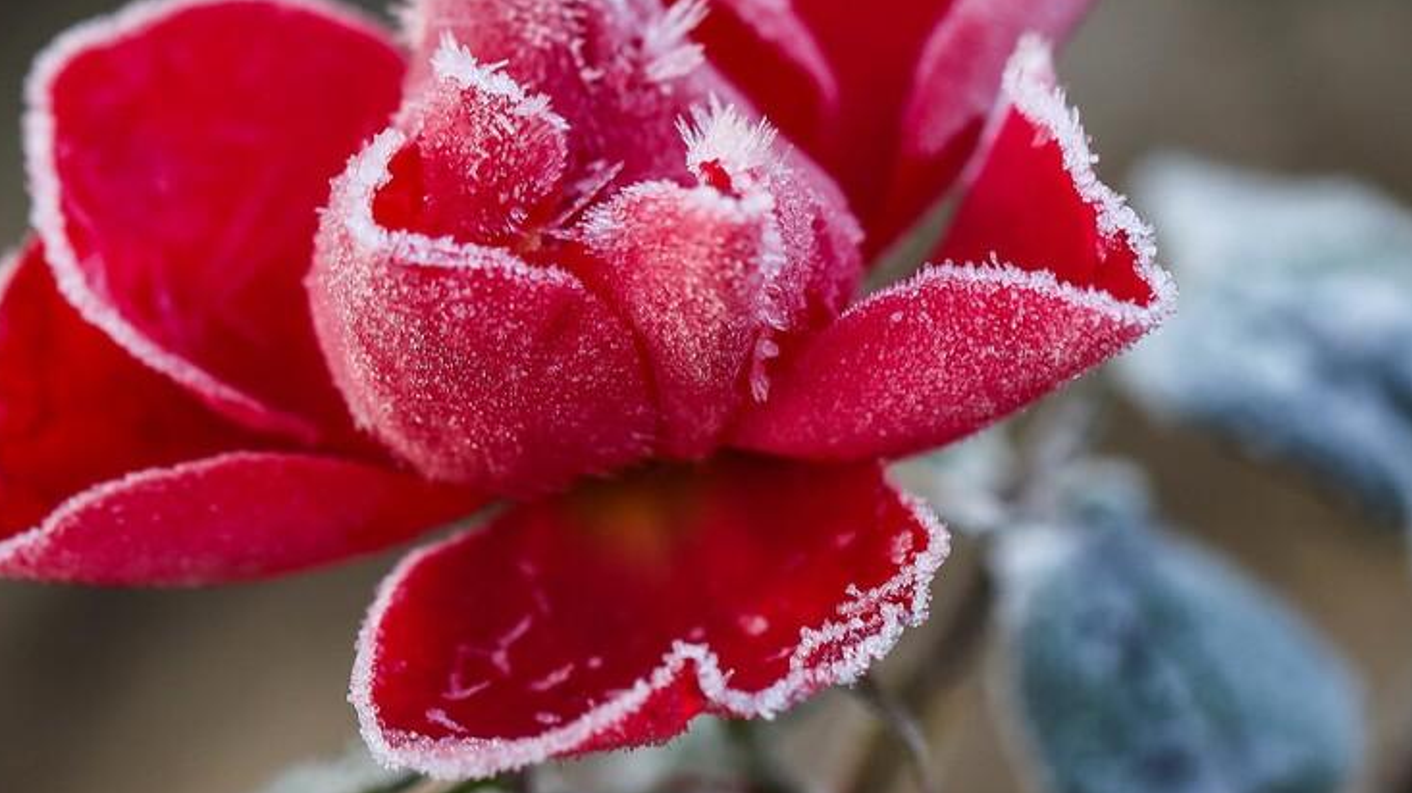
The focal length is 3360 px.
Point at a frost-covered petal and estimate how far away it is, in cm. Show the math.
Location: (640, 609)
Endpoints: (355, 688), (941, 530)
Apparent span = sqrt((941 - 355)^2 + (688 - 530)^2) = 607 px
Real span ≈ 3.2 cm
Distance from the camera = focal length * real span / apparent span = 3360 * 3.2 / 607 = 17.7 cm
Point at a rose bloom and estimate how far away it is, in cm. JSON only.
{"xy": [563, 274], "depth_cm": 16.7}
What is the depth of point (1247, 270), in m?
0.257
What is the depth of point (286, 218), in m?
0.190
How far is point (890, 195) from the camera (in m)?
0.190
